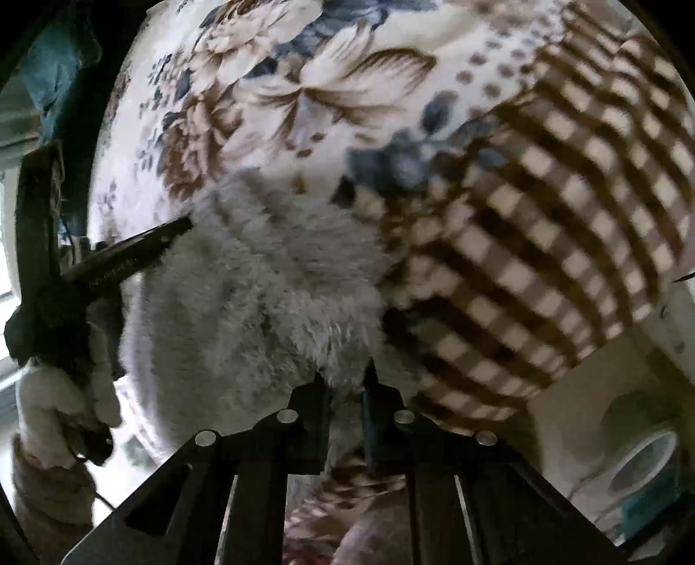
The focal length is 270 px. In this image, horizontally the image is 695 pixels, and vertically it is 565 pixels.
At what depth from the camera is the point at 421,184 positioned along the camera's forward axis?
0.456ft

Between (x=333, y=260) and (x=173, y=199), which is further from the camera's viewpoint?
(x=173, y=199)

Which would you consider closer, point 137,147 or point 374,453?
point 374,453

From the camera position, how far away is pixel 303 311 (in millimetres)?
107

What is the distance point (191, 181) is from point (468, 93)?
0.21 metres

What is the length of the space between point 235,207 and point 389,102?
0.355ft

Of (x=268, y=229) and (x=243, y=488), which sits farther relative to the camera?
(x=268, y=229)

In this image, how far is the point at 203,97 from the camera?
157 mm

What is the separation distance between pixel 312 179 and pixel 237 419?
0.15 meters

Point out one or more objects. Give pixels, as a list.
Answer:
- pants (261, 287)
- white round container (643, 456)
- blanket (348, 87)

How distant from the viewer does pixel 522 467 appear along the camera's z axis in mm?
47

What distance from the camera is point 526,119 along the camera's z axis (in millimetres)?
101

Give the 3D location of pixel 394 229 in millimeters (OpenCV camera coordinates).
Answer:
(28, -38, 151)

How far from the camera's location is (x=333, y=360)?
0.335 feet

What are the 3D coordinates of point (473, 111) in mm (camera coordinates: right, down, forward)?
(72, -104, 112)

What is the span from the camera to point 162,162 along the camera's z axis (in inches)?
7.58

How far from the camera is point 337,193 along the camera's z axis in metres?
0.16
